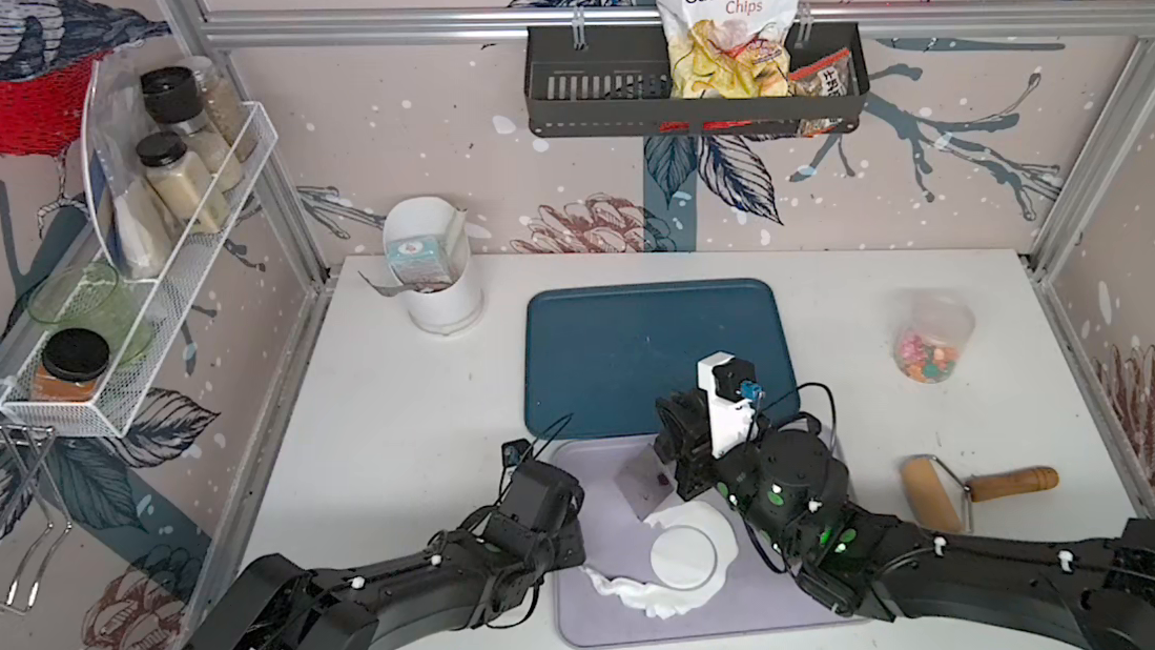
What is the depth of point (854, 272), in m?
1.23
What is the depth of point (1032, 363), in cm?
109.3
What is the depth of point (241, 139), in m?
0.86
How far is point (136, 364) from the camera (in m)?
0.71
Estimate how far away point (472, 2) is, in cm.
95.5
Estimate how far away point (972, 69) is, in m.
1.05
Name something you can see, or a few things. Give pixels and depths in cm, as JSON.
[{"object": "round cut dough wrapper", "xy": [683, 557], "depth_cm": 91.1}, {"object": "white utensil holder cup", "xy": [452, 309], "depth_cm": 112.1}, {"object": "small dark snack packet", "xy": [832, 75], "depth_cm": 87.1}, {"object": "teal paper carton", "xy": [419, 260], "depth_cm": 106.2}, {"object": "clear cup with candies", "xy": [931, 332], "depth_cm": 103.8}, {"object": "short brown powder jar", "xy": [73, 360], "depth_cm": 60.3}]
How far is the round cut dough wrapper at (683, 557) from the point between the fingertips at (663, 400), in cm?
23.0
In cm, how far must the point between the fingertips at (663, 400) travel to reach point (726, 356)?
12.4
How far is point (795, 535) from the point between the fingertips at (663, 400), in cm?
20.9
